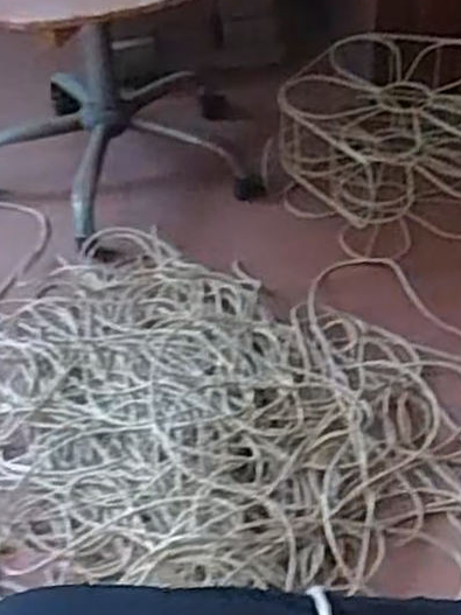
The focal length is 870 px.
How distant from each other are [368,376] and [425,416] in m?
0.10

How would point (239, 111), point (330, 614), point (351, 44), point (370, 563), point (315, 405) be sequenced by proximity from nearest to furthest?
point (330, 614)
point (370, 563)
point (315, 405)
point (351, 44)
point (239, 111)

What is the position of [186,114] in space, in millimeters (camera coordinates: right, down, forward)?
(-79, -356, 1668)

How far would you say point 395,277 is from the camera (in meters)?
1.31

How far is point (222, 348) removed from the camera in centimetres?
115.3

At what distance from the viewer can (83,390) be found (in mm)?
1129

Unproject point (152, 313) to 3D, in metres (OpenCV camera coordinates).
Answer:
(-0.109, 0.010, 1.241)

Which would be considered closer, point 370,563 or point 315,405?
point 370,563

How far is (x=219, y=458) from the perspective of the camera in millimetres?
998

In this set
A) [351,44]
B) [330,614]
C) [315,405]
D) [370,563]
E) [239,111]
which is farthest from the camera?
[239,111]

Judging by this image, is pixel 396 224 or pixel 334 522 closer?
pixel 334 522

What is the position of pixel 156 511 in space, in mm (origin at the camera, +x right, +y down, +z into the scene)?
(-83, 231, 976)

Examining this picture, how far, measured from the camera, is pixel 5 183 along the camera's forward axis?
152.2 centimetres

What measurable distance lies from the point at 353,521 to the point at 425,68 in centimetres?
74.4

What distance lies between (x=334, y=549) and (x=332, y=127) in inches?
25.48

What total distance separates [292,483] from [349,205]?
0.49 metres

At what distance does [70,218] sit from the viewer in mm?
1424

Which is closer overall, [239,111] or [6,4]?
[6,4]

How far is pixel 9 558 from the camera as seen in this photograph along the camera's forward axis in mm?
979

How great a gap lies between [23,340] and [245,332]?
31.0cm

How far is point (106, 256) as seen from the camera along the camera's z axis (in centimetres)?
134.4

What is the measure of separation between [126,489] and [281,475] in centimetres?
18.1

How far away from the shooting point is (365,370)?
45.38 inches
